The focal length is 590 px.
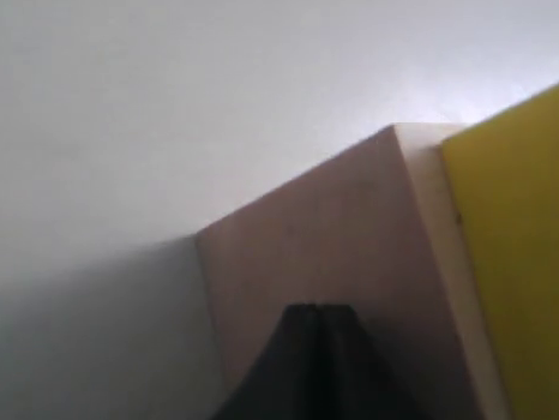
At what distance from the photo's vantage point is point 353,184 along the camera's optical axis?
117 mm

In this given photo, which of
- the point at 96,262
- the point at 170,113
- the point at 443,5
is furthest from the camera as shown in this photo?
the point at 443,5

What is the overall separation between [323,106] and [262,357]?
143mm

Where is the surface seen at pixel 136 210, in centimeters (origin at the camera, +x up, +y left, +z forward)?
(0.0, 3.8, 16.1)

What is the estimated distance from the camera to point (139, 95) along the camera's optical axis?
0.17 meters

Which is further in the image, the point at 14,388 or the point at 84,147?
the point at 84,147

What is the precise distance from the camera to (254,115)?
0.20 metres

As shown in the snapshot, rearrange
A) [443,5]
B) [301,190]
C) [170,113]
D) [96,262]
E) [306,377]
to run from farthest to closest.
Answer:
1. [443,5]
2. [170,113]
3. [96,262]
4. [301,190]
5. [306,377]

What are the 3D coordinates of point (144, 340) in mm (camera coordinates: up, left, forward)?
(-32, 34, 152)

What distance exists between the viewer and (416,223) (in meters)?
0.10

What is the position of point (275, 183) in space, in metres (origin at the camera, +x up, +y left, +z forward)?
(0.009, 0.001, 0.195)

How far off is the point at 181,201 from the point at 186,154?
15 millimetres

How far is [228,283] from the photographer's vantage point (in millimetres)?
157

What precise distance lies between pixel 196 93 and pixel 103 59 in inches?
1.14

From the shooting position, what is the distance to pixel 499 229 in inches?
4.03

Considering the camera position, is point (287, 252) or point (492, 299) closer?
point (492, 299)

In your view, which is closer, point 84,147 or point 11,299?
point 11,299

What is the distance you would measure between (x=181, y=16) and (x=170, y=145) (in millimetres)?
47

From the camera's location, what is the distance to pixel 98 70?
167mm

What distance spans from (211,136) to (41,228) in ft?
0.20

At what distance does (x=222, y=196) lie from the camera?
0.18 meters

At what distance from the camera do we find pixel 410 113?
0.26m
